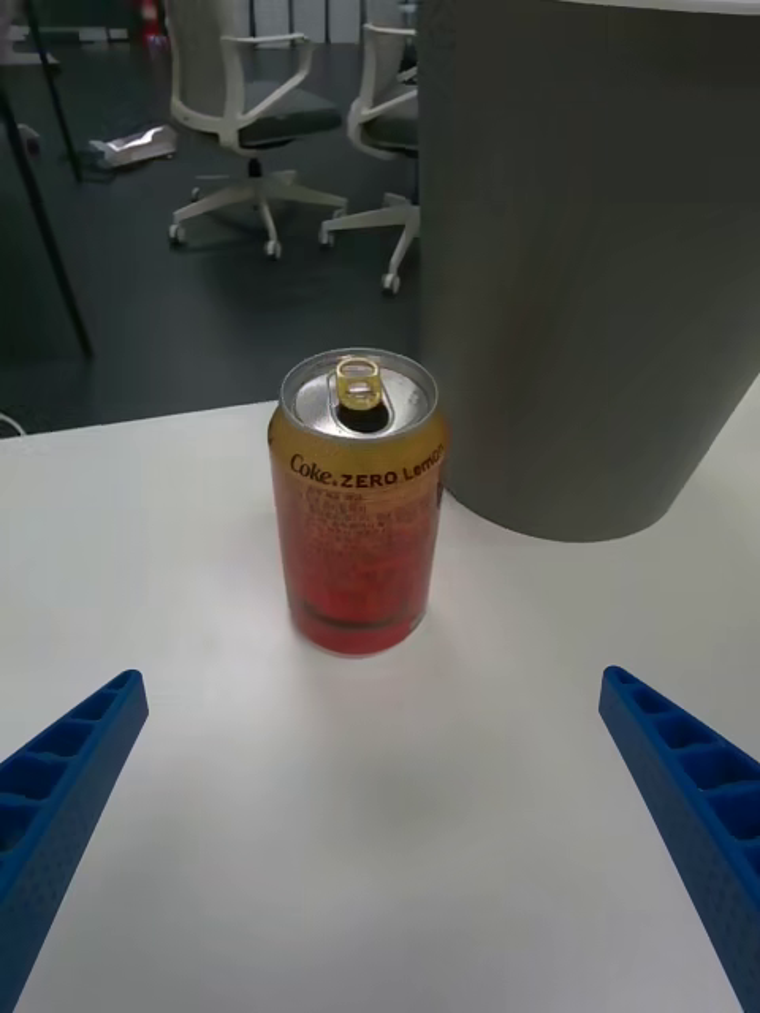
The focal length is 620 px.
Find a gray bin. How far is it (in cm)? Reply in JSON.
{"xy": [588, 268], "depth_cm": 22.5}
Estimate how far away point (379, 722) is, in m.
0.260
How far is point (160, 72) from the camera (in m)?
3.872
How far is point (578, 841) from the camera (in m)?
0.230
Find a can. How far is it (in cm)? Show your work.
Position in the image: (360, 502)
Endpoints: (276, 503), (439, 503)
Size in the image = 439 − 276 = 163 px
Actual size ≈ 6.0 cm
Depth = focal length × actual size ÷ size in the image = 620 × 6.0 ÷ 163 = 22.8 cm
